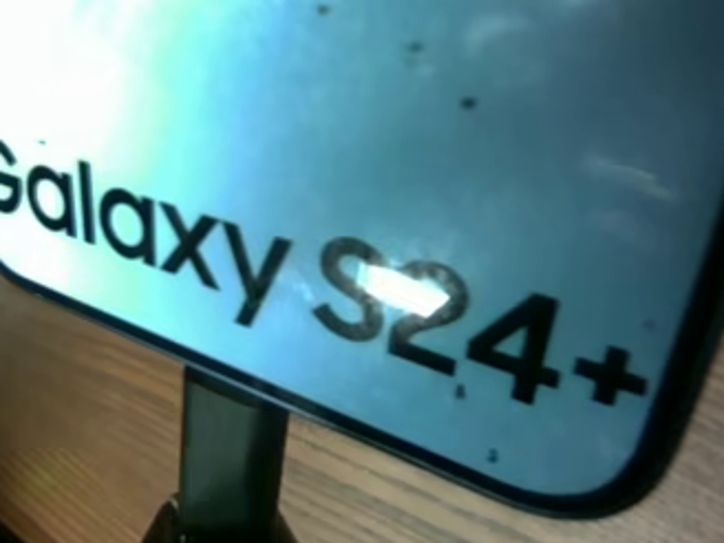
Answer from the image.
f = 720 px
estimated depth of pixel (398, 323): 5.7 cm
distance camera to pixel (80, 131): 6.4 cm
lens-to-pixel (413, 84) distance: 5.0 cm
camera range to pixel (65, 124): 6.5 cm
